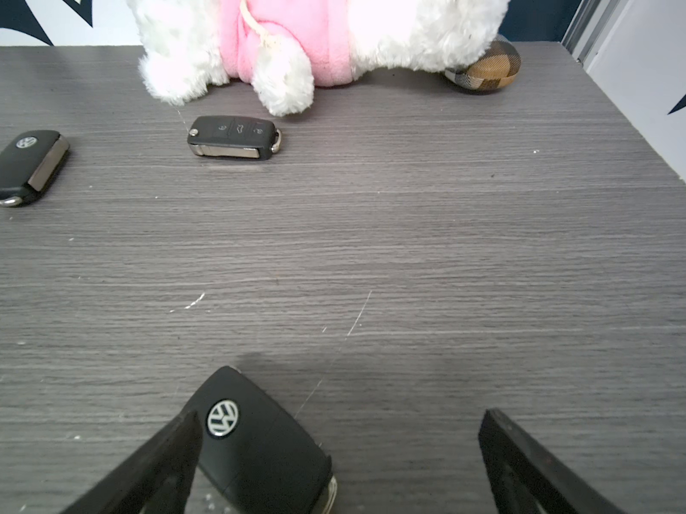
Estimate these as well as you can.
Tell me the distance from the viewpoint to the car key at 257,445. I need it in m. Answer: Looks like 0.115 m.
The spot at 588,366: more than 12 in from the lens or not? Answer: No
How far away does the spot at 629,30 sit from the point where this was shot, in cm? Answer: That's 30.8 cm.
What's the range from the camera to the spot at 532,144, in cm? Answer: The depth is 24.3 cm.
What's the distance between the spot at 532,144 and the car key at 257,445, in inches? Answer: Just about 11.2 in.
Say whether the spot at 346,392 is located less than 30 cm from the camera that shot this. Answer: Yes
